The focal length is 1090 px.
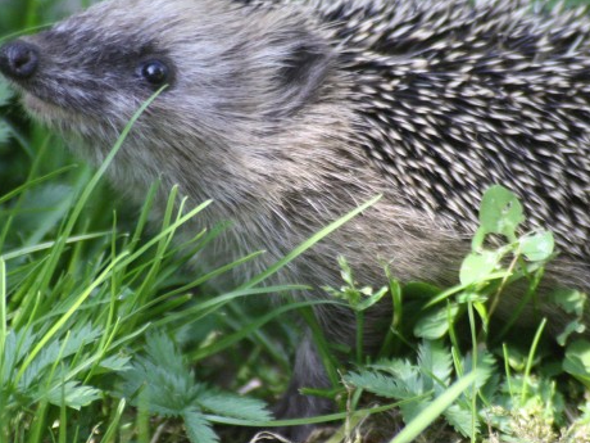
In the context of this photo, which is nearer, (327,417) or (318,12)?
(327,417)

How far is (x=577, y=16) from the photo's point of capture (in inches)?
136

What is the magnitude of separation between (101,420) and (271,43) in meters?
1.23

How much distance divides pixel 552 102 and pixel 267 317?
1.04 meters

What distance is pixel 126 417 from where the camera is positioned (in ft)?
9.40

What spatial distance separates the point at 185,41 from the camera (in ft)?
10.7

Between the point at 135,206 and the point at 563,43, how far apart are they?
58.9 inches

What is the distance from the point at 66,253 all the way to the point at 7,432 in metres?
1.00

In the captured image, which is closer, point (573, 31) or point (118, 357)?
point (118, 357)

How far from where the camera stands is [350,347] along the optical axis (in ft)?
10.2

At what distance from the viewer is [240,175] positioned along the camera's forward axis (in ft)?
10.5

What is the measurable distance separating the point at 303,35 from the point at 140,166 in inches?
24.9

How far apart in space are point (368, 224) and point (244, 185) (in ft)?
1.30

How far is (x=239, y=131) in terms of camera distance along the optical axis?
3227 millimetres

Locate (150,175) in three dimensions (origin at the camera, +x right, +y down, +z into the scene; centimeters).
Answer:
(-43, -14, 326)

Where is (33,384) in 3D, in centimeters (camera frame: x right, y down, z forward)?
(-58, 36, 243)

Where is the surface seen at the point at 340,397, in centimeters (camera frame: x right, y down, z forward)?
(13, 49, 307)

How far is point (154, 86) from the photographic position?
127 inches

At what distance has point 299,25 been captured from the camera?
3320 mm

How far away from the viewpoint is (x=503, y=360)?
126 inches
